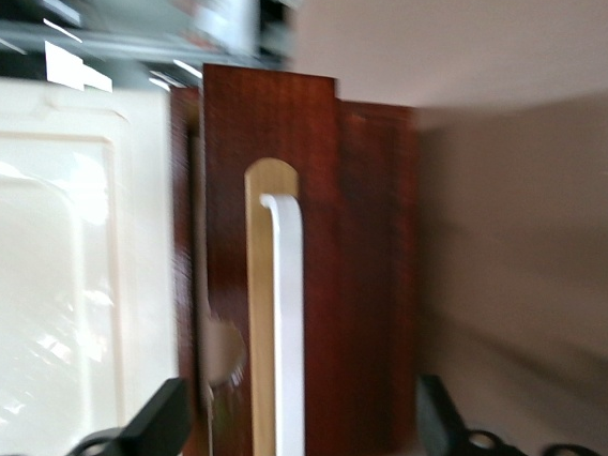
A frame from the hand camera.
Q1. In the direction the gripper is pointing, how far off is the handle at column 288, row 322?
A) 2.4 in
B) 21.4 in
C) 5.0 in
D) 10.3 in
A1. A

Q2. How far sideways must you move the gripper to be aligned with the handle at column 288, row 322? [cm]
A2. Left 1.0 cm

